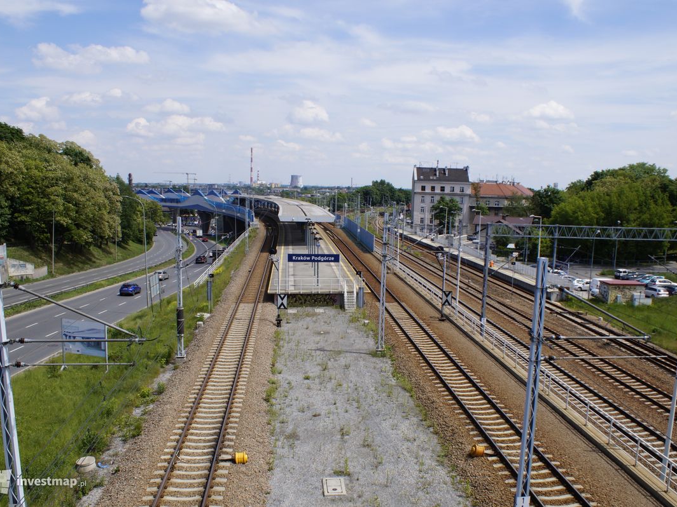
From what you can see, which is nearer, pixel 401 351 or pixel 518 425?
pixel 518 425

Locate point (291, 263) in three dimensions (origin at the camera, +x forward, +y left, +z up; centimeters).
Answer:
(4298, 409, -87)

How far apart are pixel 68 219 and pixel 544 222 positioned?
58939mm

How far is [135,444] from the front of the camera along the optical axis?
13100 millimetres

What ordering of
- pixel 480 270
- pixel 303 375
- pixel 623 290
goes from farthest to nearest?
pixel 480 270 > pixel 623 290 > pixel 303 375

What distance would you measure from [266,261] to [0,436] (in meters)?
32.5

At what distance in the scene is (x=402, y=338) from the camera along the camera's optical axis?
22892 mm

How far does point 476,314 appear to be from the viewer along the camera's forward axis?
91.4 feet

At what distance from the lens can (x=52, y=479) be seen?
11.5 metres

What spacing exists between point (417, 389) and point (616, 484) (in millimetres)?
6809

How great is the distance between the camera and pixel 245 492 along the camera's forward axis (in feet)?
35.7

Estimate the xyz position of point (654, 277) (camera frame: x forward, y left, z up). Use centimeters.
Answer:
(3903, -2553, -199)

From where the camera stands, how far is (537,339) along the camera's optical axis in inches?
338

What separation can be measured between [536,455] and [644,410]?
633 centimetres

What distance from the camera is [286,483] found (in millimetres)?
11376

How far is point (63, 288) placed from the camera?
135ft

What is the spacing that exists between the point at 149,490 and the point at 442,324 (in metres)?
17.6

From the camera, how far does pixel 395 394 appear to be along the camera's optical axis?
54.2 ft

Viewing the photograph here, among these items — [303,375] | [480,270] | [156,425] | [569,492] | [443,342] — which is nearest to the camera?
[569,492]

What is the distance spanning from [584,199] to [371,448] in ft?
172

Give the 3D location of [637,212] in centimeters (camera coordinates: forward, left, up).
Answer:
(5034, -3110, 426)

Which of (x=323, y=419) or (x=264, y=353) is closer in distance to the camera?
(x=323, y=419)

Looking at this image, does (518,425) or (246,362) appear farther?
(246,362)
